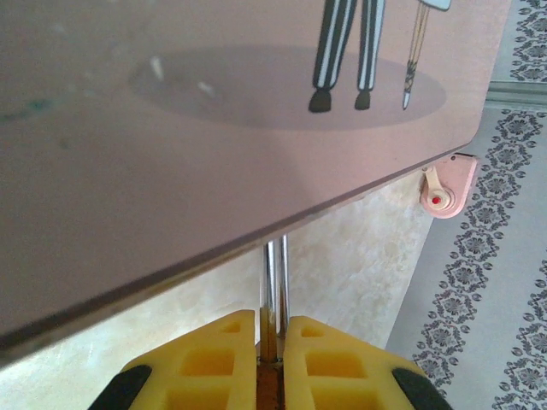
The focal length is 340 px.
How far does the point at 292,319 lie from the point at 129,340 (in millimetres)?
92

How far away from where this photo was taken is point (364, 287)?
1.270ft

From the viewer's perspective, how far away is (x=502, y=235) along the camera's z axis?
1.963 ft

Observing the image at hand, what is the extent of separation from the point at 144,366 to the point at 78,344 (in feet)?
0.262

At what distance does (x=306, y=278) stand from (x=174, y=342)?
0.195 m

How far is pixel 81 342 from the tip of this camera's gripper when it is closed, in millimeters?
80

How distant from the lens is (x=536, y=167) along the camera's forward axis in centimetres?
59.9

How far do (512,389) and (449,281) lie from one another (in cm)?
18.6

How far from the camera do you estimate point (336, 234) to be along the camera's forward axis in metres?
0.281

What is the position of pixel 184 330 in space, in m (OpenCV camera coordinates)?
(-0.042, 0.062, 0.168)

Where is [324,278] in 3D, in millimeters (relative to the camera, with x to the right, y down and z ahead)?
(48, 60, 288)

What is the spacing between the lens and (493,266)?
0.592 meters

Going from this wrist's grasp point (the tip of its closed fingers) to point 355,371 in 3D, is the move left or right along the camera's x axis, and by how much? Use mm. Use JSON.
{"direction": "right", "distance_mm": 17}

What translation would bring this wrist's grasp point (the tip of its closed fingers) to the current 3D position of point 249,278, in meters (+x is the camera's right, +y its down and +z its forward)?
(-0.012, 0.007, 0.106)

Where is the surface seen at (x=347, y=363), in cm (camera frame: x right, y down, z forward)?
(1.7, 3.3, 7.0)

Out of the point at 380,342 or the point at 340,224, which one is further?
the point at 380,342

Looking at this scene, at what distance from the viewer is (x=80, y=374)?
12.9 cm

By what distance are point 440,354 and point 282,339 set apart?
0.646 meters

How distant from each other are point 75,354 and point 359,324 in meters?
0.353

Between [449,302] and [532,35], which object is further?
[449,302]

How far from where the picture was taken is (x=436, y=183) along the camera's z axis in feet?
1.429

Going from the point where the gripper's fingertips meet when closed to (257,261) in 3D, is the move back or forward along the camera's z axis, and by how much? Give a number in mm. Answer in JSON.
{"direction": "forward", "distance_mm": 108}

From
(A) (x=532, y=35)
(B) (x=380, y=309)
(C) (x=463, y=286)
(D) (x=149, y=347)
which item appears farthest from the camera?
(C) (x=463, y=286)

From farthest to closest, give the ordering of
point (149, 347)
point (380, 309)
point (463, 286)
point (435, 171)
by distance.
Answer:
point (463, 286) > point (380, 309) > point (435, 171) > point (149, 347)

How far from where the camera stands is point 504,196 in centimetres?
61.2

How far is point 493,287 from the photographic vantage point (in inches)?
23.01
